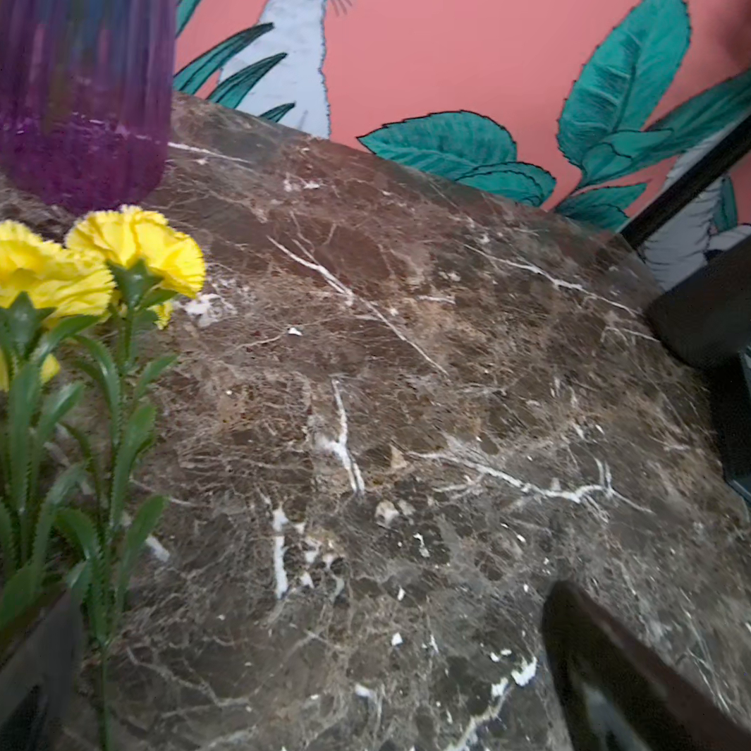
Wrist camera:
Query: Picture a shutter sliding down over the image from the top. Which gets covered first: the purple vase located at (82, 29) or the yellow flower located at (129, 235)?
Result: The purple vase.
Query: If this photo were rotated a quarter turn clockwise, which part would the purple vase end up in, bottom or top?
Result: Top.
Query: After a vertical flip of this frame, where would the purple vase appear: right or left?
Result: Left.
Query: Suppose the image is mirrored so that its top and bottom trade places. Is the yellow flower located at (129, 235) then on the right or left side?
Result: Left.
